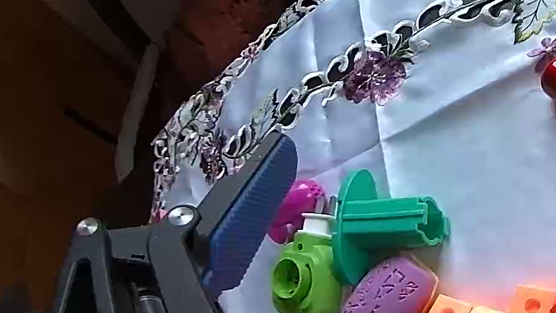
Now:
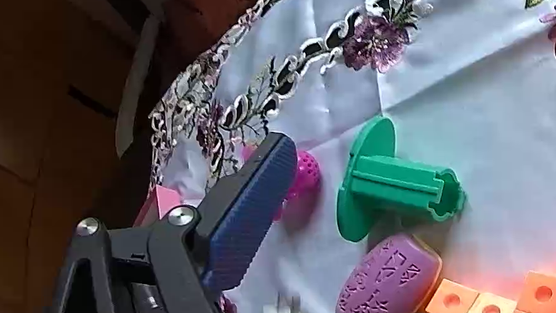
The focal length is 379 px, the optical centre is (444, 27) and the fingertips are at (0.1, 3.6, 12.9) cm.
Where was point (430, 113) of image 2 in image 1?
[425, 144]
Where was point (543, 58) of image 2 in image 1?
[531, 90]
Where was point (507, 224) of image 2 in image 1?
[494, 247]
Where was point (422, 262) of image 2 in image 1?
[420, 279]
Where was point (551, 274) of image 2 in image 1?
[538, 287]
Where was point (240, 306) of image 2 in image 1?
out of view
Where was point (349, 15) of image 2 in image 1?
[349, 50]
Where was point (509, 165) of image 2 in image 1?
[497, 191]
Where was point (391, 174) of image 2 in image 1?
[382, 209]
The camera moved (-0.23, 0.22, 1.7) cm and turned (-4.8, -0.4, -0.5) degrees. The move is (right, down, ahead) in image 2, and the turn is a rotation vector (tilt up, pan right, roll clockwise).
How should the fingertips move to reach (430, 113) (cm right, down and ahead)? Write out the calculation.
Match in image 1: (425, 144)
Lens distortion: small
With the camera's turn undone = (425, 144) rotated by (4.8, 0.4, 0.5) degrees = (427, 110)
Shift in x = 427 - 430 = -3 px, too small to triangulate
Estimated depth ~ 22.7 cm
Right of the camera = (x - centre x) * depth / focal length = (430 - 444) * 22.7 / 379 = -0.8 cm
Down from the camera = (y - centre y) * depth / focal length = (113 - 27) * 22.7 / 379 = 5.2 cm
From the fingertips = (right, down, depth) - fingertips = (-0.8, 5.2, 22.7) - (0.1, 3.6, 12.9) = (-0.9, 1.6, 9.8) cm
Between the fingers? no
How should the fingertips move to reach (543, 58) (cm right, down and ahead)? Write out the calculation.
Match in image 1: (531, 90)
Lens distortion: small
With the camera's turn undone = (531, 90) rotated by (4.8, 0.4, 0.5) degrees = (532, 59)
Shift in x = 532 - 543 = -11 px
Pixels from centre = 532 - 444 = 88 px
Depth = (focal length * move right - pixels from centre * move ahead) / shift = (379 * (-0.23) - 88 * 1.7) / (-11) = (-87.17 - 149.6) / (-11) = -236.77 / (-11) = 21.5 cm
Right of the camera ~ 5.8 cm
Down from the camera ~ 1.8 cm
From the fingertips = (right, down, depth) - fingertips = (5.8, 1.8, 21.5) - (0.1, 3.6, 12.9) = (5.7, -1.8, 8.6) cm
Between the fingers? no
